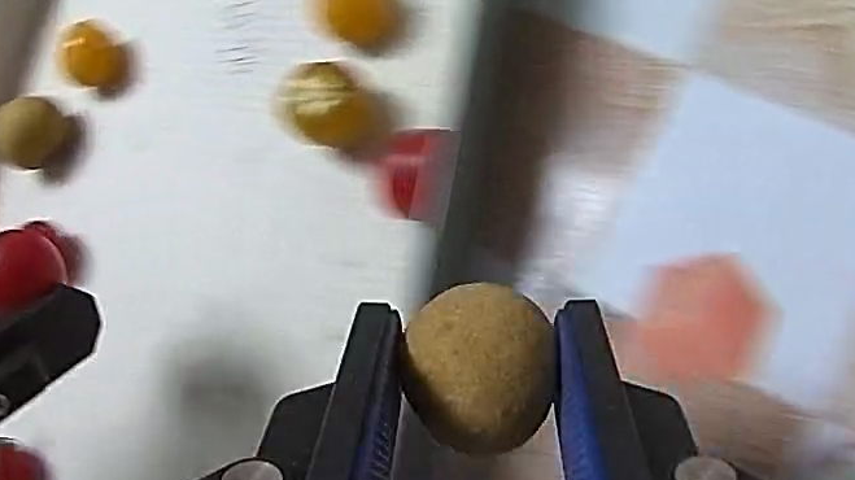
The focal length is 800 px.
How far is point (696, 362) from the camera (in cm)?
17.1
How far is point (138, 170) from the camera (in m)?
0.237
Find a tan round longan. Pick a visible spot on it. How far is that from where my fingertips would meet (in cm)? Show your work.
Where the fingertips would meet: pixel (479, 347), depth ≈ 12.9 cm
Tan round longan: pixel (476, 366), depth ≈ 10.6 cm
Forward = object depth - fingertip depth = 10.6 - 12.9 = -2.3 cm
Right of the fingertips ≈ -0.1 cm
Down from the fingertips ≈ -0.4 cm
Distance = √(forward² + right² + down²) = √((-2.3)² + (-0.1)² + (-0.4)²) = 2.3 cm
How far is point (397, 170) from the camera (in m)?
0.191
